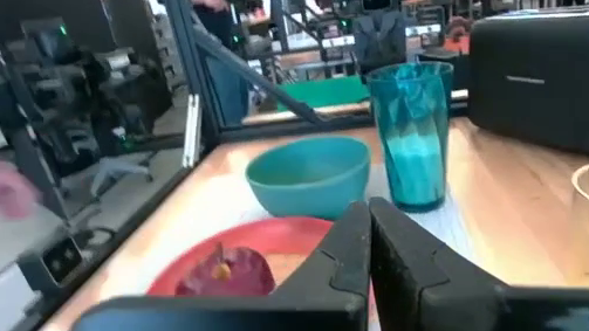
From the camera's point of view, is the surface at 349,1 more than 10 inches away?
Yes
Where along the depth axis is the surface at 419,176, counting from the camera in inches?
About 16.1 inches
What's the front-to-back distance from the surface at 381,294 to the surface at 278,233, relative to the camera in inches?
About 12.5 inches
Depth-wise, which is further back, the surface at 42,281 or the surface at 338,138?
The surface at 338,138
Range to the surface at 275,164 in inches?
About 20.2 inches
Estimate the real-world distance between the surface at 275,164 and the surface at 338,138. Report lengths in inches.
About 3.6 inches
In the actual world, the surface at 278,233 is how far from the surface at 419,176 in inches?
About 6.5 inches
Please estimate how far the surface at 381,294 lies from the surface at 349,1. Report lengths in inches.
About 21.4 inches
